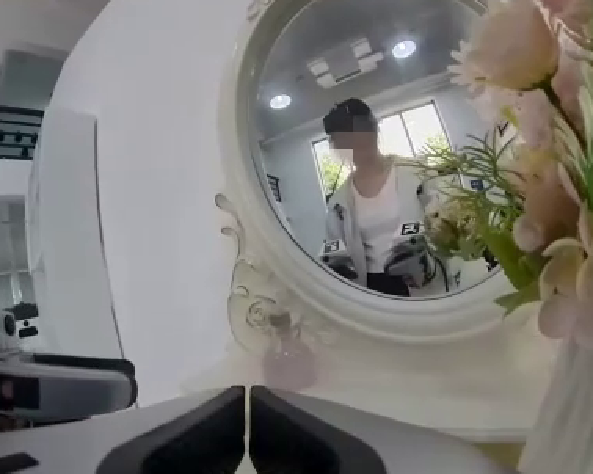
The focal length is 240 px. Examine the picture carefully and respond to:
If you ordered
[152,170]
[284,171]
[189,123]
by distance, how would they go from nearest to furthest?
1. [284,171]
2. [189,123]
3. [152,170]

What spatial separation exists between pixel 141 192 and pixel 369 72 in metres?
0.631

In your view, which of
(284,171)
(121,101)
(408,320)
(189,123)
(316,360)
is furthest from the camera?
(121,101)

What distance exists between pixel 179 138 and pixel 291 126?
0.294 m

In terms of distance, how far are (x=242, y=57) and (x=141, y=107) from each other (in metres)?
0.450

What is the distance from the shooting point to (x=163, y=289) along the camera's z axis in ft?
1.811

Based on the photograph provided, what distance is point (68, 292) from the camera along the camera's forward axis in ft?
2.068

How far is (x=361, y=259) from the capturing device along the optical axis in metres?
0.341

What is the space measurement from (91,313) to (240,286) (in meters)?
0.783

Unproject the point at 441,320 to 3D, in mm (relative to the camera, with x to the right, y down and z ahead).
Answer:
(176, 93, 258)

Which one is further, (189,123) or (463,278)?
(189,123)

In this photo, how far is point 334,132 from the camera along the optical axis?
371 millimetres

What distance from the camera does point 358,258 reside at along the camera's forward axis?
343 millimetres

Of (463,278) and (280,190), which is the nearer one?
(463,278)

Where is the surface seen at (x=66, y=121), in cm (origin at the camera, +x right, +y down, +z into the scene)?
(-98.7, -57.8, 73.8)

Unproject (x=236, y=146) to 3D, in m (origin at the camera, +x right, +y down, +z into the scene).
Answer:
(-0.099, -0.158, 0.396)

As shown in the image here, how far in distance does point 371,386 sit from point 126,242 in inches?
31.41

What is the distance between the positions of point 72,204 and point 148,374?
75.6 centimetres

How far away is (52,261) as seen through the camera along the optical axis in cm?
60.5

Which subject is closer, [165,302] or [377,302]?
[377,302]

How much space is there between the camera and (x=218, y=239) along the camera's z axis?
0.445m

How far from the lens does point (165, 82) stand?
1.830 feet

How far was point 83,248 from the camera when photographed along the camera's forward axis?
2.382 ft
